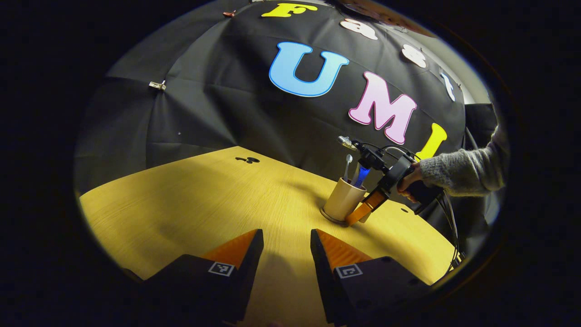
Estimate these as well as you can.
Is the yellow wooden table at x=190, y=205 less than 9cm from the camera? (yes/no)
No
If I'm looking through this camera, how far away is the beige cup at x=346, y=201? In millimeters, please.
Looks like 311mm.
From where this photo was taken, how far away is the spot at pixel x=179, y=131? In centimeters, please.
About 51cm.
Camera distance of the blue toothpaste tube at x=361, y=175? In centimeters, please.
I'd estimate 32cm.
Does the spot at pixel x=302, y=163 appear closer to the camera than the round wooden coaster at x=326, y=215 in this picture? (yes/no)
No
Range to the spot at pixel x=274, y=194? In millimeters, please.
About 359mm from the camera.
